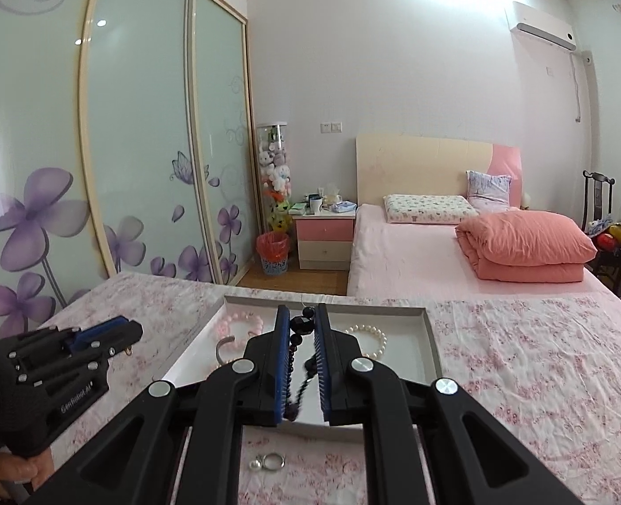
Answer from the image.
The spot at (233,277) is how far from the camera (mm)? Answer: 2015 mm.
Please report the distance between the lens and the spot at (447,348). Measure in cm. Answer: 33.5 cm.
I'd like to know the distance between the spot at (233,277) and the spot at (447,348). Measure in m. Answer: 1.850 m.
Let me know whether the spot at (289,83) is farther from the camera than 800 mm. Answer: Yes.
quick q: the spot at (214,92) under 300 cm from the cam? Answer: Yes.
